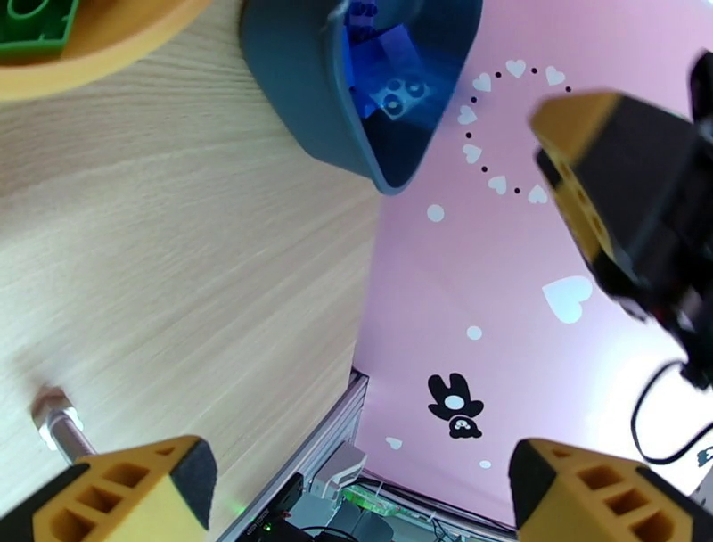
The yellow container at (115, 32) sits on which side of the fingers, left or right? left
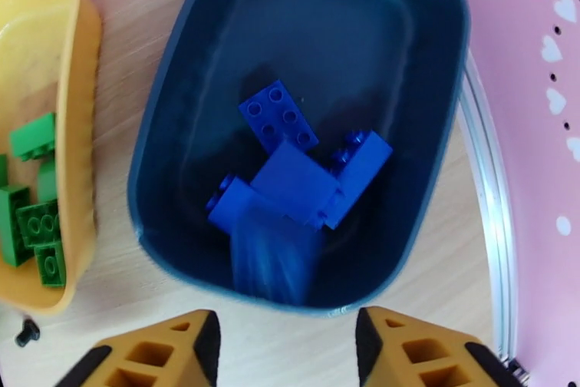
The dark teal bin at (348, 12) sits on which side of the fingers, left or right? right
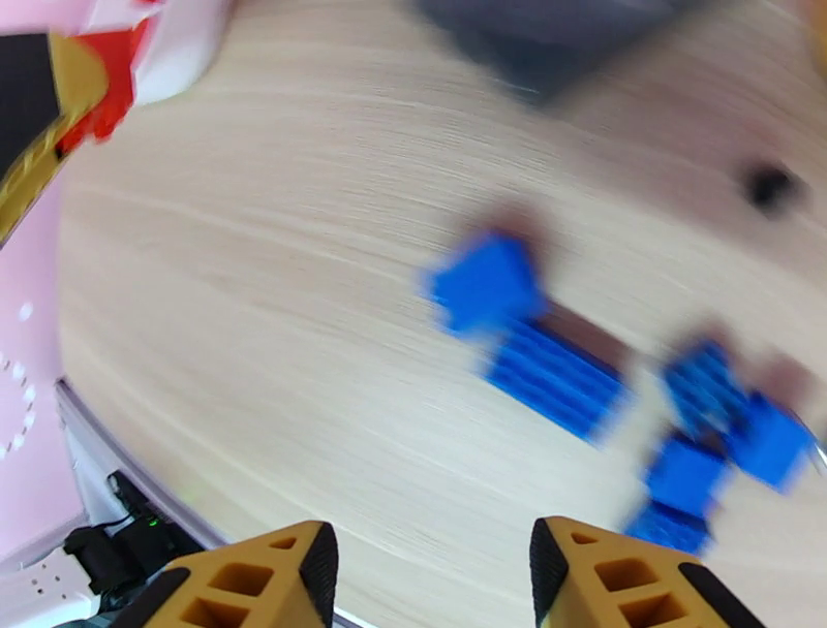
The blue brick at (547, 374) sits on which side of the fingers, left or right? right
